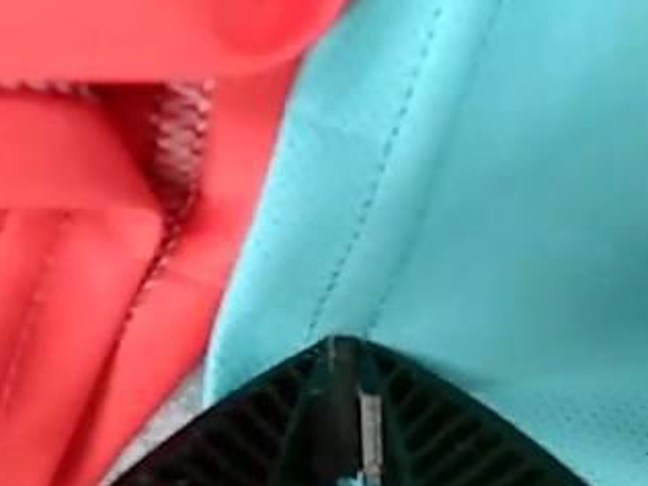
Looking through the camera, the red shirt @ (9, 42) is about 8.6 centimeters away.
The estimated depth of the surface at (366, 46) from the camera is 10.0 centimeters.
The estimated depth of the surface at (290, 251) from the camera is 11.3 centimeters.
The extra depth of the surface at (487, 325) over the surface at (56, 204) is 3.1 centimeters.
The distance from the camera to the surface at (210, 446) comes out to 10.3 centimeters.
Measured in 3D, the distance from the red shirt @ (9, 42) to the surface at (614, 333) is 8.1 centimeters.
